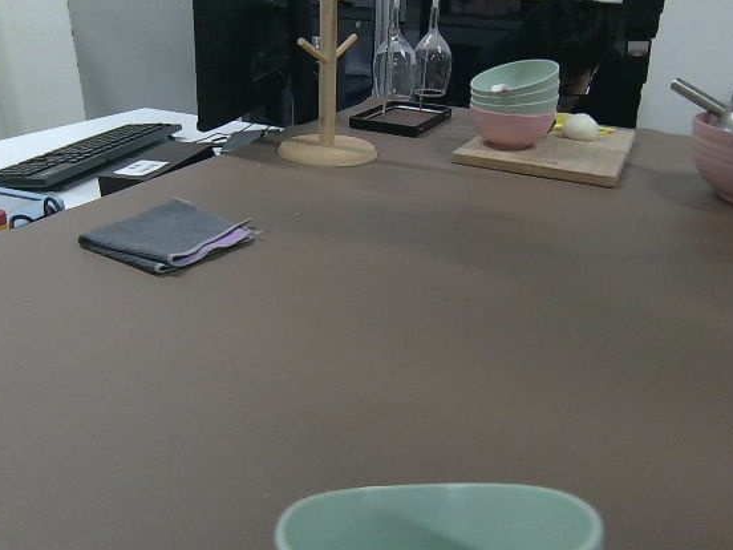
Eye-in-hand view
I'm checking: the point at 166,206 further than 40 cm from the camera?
Yep.

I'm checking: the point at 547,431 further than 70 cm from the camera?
Nope.

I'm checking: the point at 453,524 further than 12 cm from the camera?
Yep.

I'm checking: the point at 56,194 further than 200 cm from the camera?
Nope.

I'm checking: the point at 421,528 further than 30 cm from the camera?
Nope.

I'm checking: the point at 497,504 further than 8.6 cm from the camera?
Yep.

